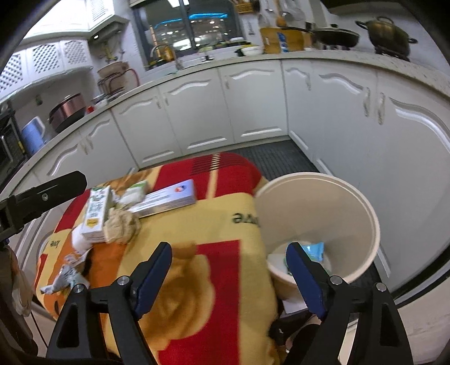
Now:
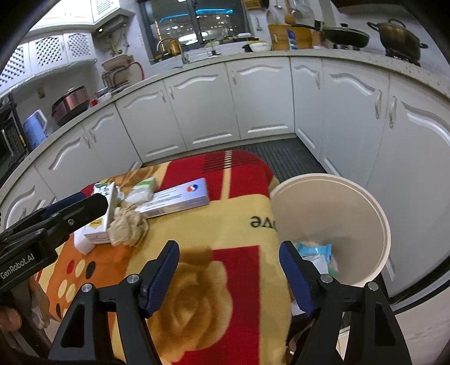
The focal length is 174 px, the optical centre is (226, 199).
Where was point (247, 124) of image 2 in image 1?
[241, 128]
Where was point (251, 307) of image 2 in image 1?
[232, 297]
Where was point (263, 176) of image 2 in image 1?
[248, 176]
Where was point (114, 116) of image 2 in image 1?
[110, 123]
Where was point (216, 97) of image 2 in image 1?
[209, 102]
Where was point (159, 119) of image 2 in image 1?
[154, 125]
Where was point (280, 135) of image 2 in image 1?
[274, 137]
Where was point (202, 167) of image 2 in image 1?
[191, 169]
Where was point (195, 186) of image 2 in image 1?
[183, 187]
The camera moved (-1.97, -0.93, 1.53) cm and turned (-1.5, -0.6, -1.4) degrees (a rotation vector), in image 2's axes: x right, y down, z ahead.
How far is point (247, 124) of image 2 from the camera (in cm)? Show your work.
Match in image 1: (241, 128)
Lens distortion: too large to triangulate
Estimated depth: about 127.9 cm
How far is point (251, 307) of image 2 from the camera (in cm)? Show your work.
Match in image 1: (232, 297)
Lens distortion: too large to triangulate
Estimated depth: about 14.7 cm
